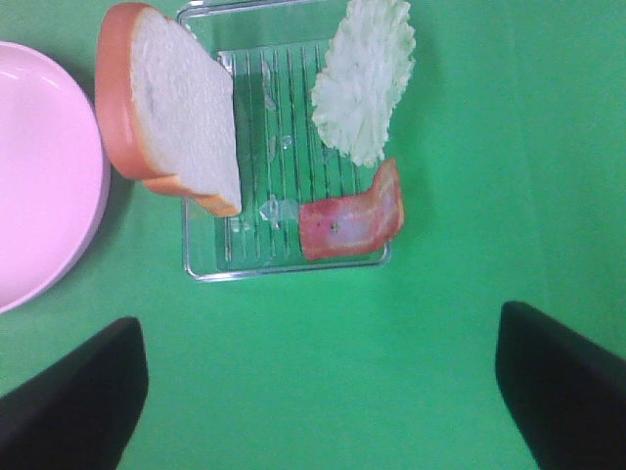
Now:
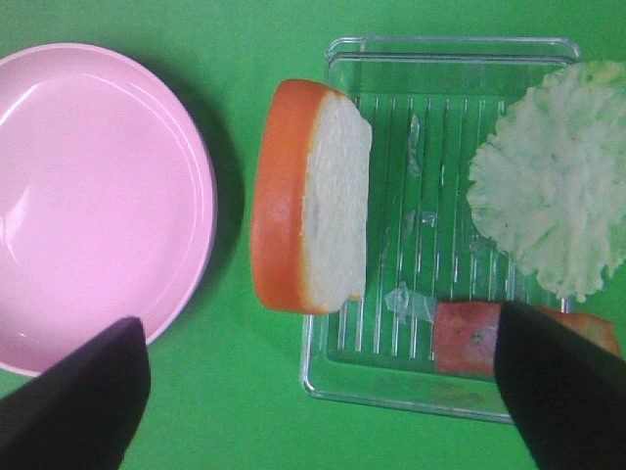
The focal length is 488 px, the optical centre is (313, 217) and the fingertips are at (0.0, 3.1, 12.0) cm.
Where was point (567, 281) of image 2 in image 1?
[374, 149]
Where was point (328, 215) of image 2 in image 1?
[166, 103]
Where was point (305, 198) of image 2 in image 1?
[133, 74]
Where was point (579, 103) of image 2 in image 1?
[364, 17]
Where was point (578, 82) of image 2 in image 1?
[362, 3]
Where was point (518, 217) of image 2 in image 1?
[346, 121]
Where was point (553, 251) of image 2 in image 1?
[366, 134]
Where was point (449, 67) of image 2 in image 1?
[279, 14]
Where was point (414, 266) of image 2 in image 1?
[281, 182]
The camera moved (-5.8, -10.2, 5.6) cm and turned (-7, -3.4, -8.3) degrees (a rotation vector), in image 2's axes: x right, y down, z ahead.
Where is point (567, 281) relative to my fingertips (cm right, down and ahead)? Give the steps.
Same point in image 1: (374, 149)
Lens distortion: small
Without the rotation = (374, 149) rotated by (7, 3.4, 8.3) degrees = (419, 98)
Parallax in y = 98 − 281 = -183 px
Pixels from centre = 98 − 217 = -119 px
Depth = (focal length × move down − pixels from centre × move ahead) / parallax = (488 × (-10.2) − (-119) × 5.6) / (-183) = (-4977.6 − (-666.4)) / (-183) = -4311.2 / (-183) = 23.6 cm
Right of the camera = (x − centre x) × depth / focal length = (567 − 313) × 23.6 / 488 = 12.3 cm
Down from the camera = (y − centre y) × depth / focal length = (281 − 217) × 23.6 / 488 = 3.1 cm
Offset = (right, down, depth) − fingertips = (12.3, 3.1, 23.6) − (0.0, 3.1, 12.0) = (12.3, 0.0, 11.6) cm
Between the fingers? no
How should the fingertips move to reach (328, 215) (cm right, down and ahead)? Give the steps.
Same point in image 1: (166, 103)
Lens distortion: small
Without the rotation = (166, 103) rotated by (7, 3.4, 8.3) degrees = (215, 22)
Parallax in y = 22 − 215 = -193 px
Pixels from centre = 22 − 217 = -195 px
Depth = (focal length × move down − pixels from centre × move ahead) / parallax = (488 × (-10.2) − (-195) × 5.6) / (-193) = (-4977.6 − (-1092)) / (-193) = -3885.6 / (-193) = 20.1 cm
Right of the camera = (x − centre x) × depth / focal length = (328 − 313) × 20.1 / 488 = 0.6 cm
Down from the camera = (y − centre y) × depth / focal length = (215 − 217) × 20.1 / 488 = -0.1 cm
Offset = (right, down, depth) − fingertips = (0.6, -0.1, 20.1) − (0.0, 3.1, 12.0) = (0.6, -3.2, 8.1) cm
Between the fingers? no
